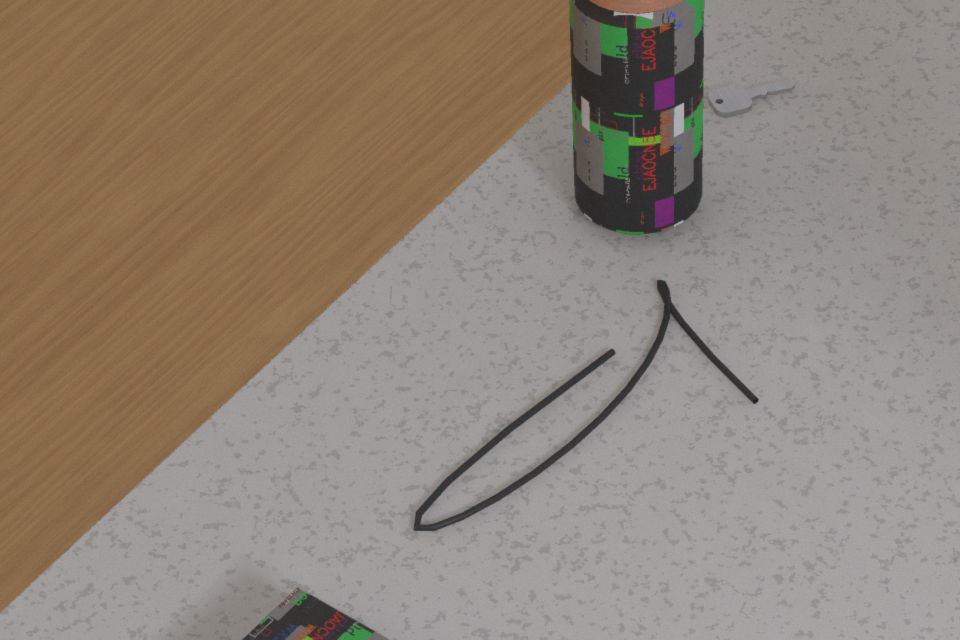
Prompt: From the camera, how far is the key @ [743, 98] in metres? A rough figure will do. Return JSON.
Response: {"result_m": 1.5}

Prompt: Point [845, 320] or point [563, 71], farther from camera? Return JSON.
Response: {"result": "point [563, 71]"}

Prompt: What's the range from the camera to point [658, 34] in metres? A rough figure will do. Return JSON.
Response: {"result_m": 1.4}

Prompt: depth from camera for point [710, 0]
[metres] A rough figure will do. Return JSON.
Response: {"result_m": 1.6}

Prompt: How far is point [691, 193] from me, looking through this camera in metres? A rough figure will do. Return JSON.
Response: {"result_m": 1.5}

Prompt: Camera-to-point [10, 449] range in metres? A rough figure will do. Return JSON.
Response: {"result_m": 2.6}

